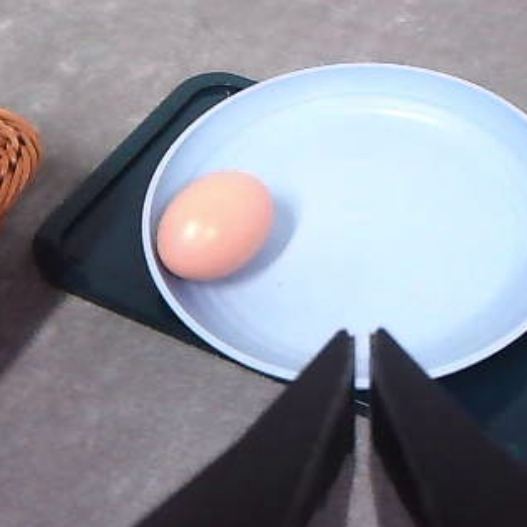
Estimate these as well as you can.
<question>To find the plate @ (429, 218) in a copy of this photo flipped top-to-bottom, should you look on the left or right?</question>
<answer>right</answer>
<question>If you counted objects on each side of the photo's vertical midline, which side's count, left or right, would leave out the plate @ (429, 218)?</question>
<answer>left</answer>
